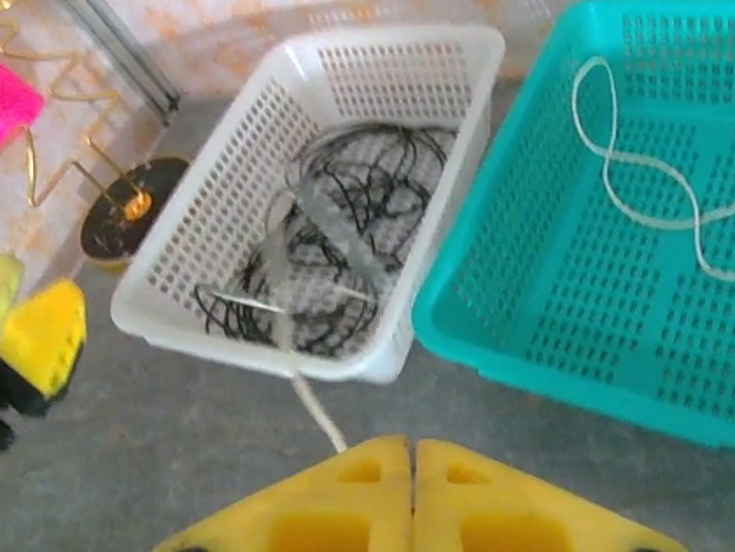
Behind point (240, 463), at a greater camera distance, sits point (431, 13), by 4.5 inches.
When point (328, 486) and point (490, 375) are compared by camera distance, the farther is point (490, 375).
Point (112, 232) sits 30.9 inches from the camera.
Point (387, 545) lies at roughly 2.7 inches from the camera.
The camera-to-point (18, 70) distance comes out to 31.2 inches.
